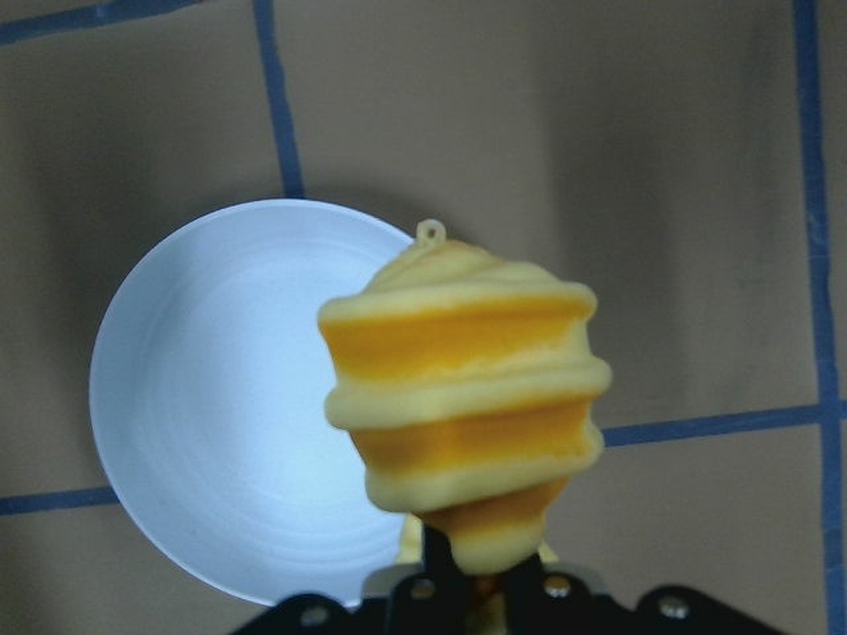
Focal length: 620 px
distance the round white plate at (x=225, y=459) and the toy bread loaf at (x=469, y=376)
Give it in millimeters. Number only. 243
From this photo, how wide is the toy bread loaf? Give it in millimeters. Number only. 60
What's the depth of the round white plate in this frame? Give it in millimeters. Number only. 322
